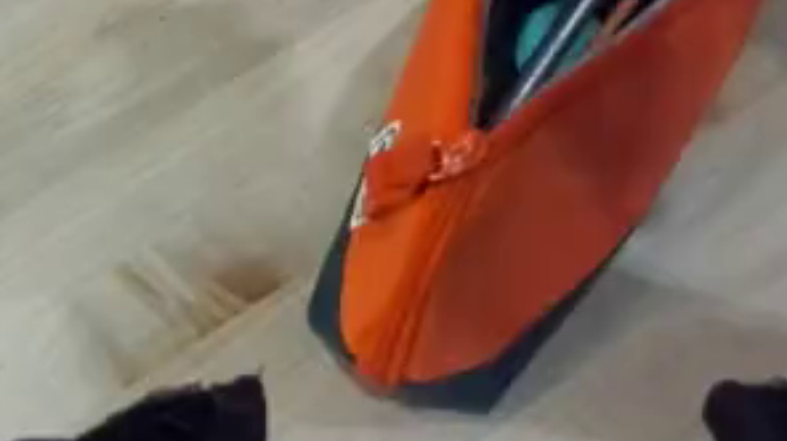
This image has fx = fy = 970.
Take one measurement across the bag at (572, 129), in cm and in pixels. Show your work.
True size ≈ 10.3 cm
Edges: (408, 55), (669, 173)
Size in pixels = √((669 - 408)² + (173 - 55)²) = 286 px
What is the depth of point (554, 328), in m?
0.354
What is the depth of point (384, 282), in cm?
30.3
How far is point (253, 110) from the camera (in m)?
0.404
